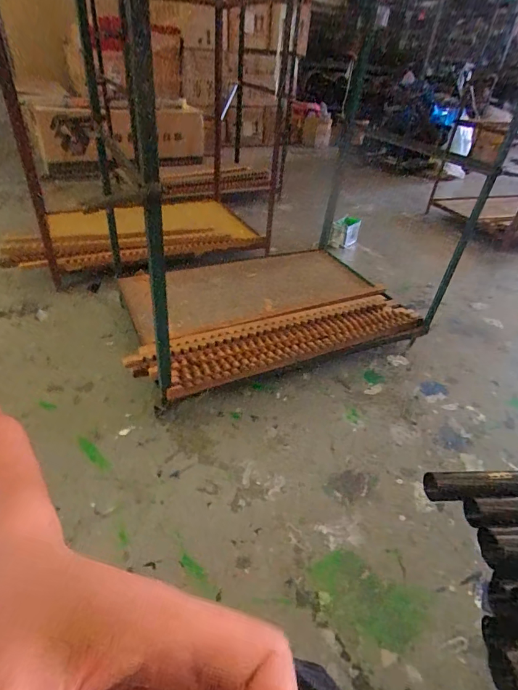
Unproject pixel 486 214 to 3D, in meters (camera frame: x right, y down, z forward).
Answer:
(1.206, -0.690, 2.055)

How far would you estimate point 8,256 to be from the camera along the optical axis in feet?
4.654

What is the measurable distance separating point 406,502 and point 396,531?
0.087m

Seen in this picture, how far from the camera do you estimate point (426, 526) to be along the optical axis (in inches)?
35.52

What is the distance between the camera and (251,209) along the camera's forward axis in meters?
2.298

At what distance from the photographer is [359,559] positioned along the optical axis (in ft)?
2.707

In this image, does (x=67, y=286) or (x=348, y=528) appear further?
(x=67, y=286)

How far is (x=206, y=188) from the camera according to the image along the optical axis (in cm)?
213.6

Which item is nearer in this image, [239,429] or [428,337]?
[239,429]

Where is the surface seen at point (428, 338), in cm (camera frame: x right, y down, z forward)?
(63.3, -2.4, 145.1)

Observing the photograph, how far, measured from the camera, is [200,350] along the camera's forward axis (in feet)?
3.621

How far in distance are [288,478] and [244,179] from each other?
6.211ft

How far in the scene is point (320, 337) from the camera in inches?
47.02

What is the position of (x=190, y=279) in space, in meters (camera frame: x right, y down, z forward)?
(-0.260, -0.248, 1.468)

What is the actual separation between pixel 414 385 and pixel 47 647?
126.4 centimetres

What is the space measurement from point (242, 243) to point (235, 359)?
79.2 cm

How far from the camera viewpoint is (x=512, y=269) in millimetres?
1983

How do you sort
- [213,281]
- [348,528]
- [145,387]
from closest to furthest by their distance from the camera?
[348,528], [145,387], [213,281]

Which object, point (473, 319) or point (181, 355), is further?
point (473, 319)

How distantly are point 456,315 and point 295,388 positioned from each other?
32.27 inches

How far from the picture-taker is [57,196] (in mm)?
2150

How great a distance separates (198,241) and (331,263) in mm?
584

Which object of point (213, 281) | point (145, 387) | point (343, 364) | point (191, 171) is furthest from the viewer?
point (191, 171)
